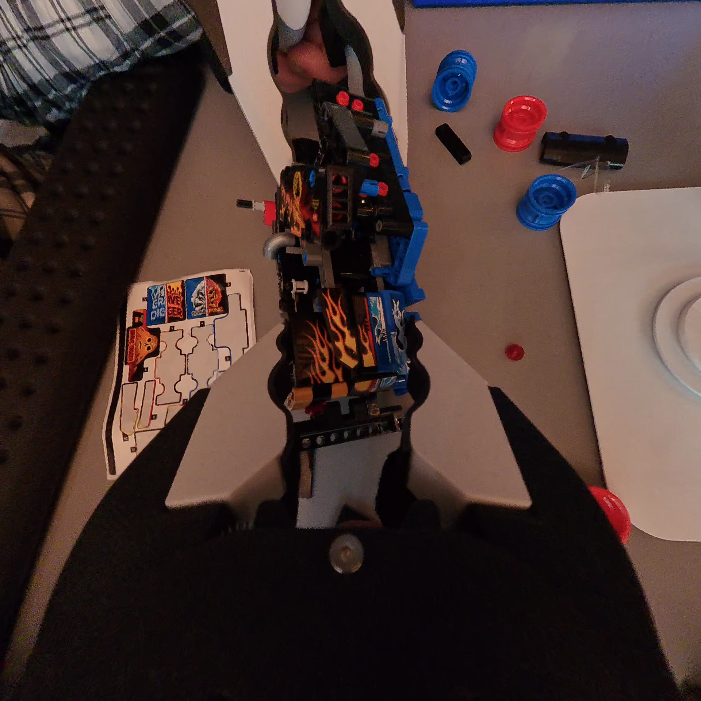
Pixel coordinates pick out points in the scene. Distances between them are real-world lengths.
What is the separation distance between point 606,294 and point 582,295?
1.5 cm

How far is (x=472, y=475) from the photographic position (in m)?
0.066

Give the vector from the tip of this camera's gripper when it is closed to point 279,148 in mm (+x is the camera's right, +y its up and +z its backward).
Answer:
(-38, 93, -4)

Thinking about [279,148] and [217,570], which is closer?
[217,570]

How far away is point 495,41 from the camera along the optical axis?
26.1cm

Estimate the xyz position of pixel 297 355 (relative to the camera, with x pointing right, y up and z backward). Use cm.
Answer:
(-2.3, -0.2, -12.5)

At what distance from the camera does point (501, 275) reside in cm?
21.1

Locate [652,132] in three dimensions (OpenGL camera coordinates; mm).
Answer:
(233, 169, -227)

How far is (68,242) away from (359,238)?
9.11 inches

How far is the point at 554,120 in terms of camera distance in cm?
23.7

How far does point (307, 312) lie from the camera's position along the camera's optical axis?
0.133m

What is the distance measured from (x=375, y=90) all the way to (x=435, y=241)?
9.9 centimetres

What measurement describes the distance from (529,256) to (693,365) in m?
0.116

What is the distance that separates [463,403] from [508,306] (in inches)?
5.92

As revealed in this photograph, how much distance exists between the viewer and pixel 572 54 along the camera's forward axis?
0.823 ft

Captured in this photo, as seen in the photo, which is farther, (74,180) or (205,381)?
(74,180)

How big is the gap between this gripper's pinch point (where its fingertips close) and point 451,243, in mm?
120

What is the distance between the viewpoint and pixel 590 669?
0.126 feet

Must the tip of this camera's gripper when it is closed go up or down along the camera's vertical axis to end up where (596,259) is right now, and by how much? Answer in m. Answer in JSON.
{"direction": "up", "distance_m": 0.049}

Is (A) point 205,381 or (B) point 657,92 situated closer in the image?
(A) point 205,381

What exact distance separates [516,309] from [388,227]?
12.8 cm

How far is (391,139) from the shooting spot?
0.469 feet

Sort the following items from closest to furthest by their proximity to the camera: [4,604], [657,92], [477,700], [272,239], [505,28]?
[477,700] → [272,239] → [4,604] → [657,92] → [505,28]

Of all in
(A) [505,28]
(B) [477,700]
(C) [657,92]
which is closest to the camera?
(B) [477,700]

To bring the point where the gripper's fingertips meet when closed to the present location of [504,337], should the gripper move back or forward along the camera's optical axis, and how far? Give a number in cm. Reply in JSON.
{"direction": "forward", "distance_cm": 4.8}

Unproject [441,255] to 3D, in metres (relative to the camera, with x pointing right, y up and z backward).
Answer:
(0.068, 0.071, -0.218)

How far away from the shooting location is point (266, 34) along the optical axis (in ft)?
0.463
